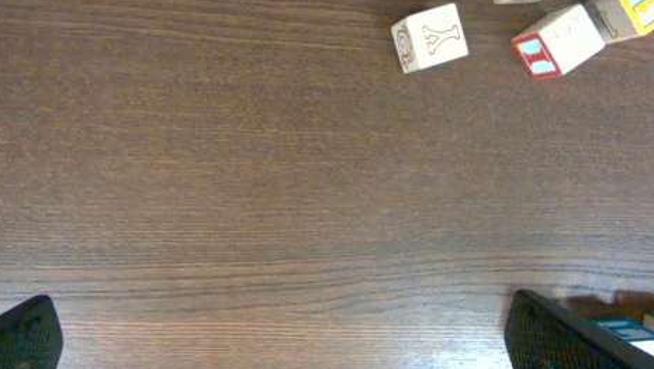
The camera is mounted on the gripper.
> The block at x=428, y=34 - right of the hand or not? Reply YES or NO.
YES
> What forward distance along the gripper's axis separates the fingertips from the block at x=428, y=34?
about 19.1 centimeters
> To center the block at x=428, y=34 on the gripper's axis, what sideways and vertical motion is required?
right 8.0 centimeters, then up 2.1 centimeters
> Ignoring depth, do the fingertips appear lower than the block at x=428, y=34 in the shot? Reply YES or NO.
YES
